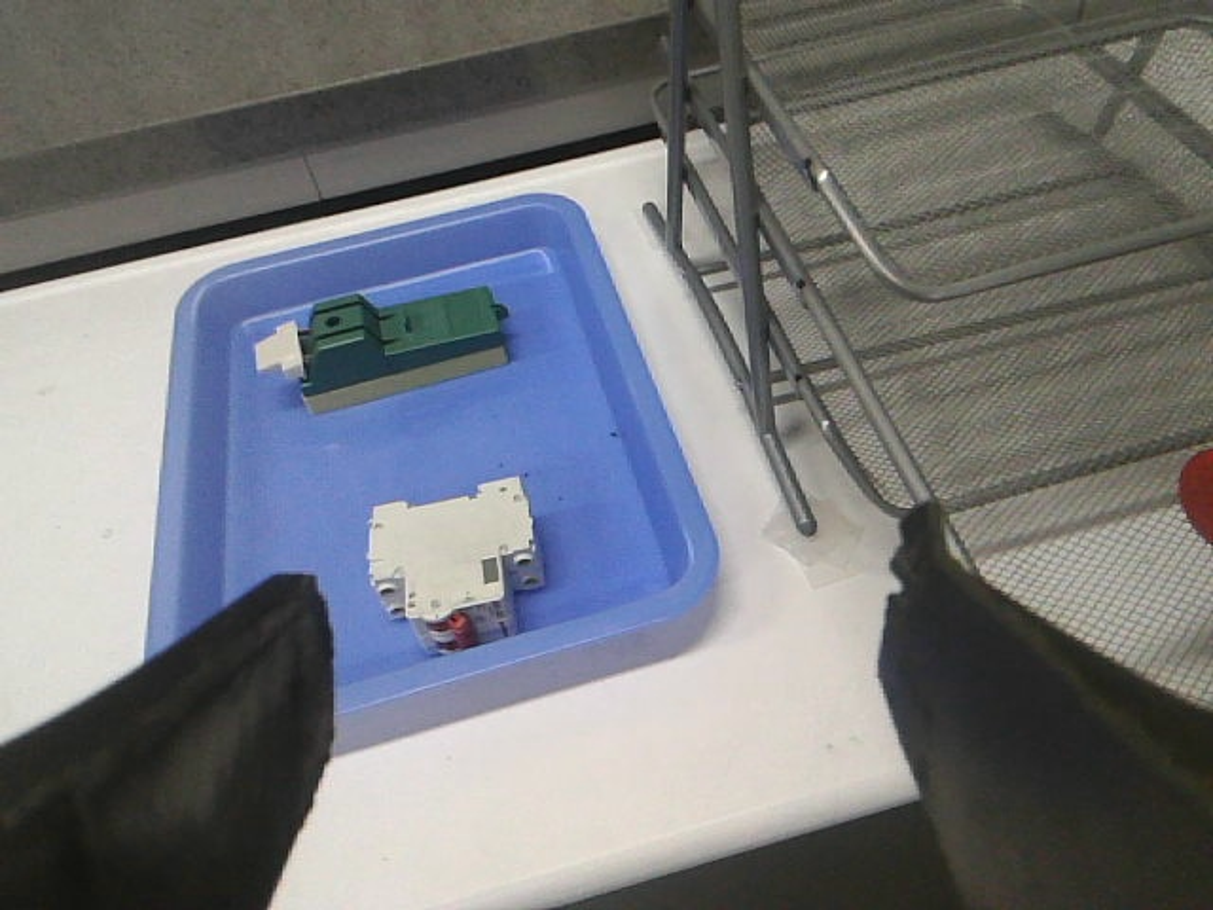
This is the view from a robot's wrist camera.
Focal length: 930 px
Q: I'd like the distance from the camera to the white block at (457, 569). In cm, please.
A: 41.6
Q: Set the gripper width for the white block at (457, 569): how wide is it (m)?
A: 0.075
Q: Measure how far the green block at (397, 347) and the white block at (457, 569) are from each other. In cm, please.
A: 16.1
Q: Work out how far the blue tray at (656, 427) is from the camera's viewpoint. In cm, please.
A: 47.0
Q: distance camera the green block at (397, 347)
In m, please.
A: 0.525
